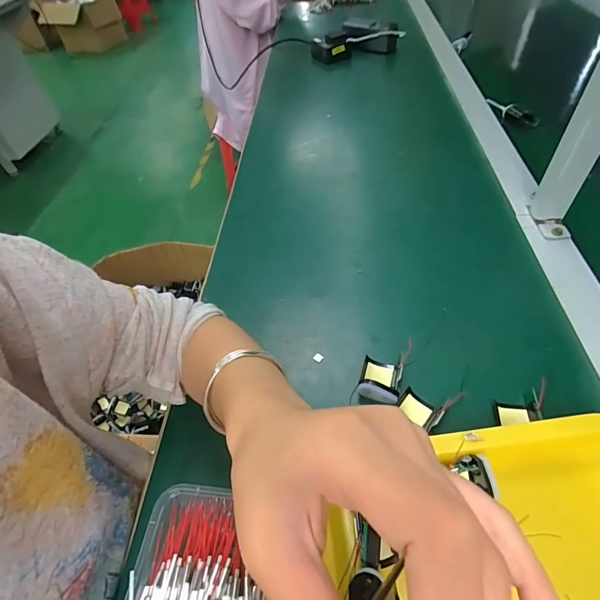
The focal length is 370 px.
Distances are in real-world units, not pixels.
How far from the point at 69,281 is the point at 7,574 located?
158 millimetres

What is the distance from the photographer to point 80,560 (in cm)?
22.0

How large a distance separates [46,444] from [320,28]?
3.887 ft

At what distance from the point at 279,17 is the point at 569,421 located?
1.275 metres

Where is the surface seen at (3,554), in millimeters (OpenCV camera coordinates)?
(-149, 128, 184)

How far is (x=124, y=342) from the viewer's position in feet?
0.839

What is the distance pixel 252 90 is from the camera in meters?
1.111

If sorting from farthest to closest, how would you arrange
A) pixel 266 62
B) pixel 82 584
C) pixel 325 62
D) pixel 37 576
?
pixel 266 62
pixel 325 62
pixel 82 584
pixel 37 576

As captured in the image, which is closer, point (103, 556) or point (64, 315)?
point (64, 315)

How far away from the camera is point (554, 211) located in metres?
0.450

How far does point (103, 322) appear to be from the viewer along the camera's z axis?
240mm

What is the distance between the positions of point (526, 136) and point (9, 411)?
78.6 cm

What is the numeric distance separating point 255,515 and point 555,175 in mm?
497

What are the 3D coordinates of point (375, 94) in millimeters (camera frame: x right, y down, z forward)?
(142, -387, 689)

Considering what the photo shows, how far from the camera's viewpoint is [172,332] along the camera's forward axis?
28.0 cm

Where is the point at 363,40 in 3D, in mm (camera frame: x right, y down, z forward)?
(145, -598, 843)

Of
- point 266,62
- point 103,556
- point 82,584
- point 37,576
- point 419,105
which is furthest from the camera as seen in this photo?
point 266,62

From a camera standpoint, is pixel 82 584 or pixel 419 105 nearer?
pixel 82 584

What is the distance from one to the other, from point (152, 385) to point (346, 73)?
807 mm

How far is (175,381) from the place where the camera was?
28.5 cm

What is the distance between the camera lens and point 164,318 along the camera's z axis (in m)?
0.281

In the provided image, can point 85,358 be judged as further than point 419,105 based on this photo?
No

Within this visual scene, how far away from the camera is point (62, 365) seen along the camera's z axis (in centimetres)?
21.6
